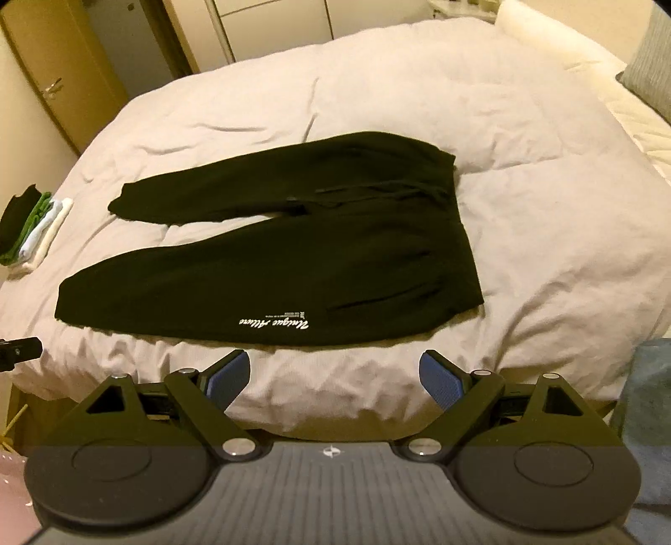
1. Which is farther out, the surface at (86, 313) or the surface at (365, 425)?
the surface at (86, 313)
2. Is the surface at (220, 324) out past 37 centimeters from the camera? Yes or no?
yes
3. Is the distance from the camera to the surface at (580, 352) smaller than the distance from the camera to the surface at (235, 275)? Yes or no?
yes
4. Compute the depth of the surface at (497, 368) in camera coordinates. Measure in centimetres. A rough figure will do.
40 centimeters
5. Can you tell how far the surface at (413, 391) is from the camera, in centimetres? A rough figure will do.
40 centimeters
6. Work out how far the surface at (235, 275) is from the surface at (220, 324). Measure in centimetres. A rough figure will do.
9 centimeters
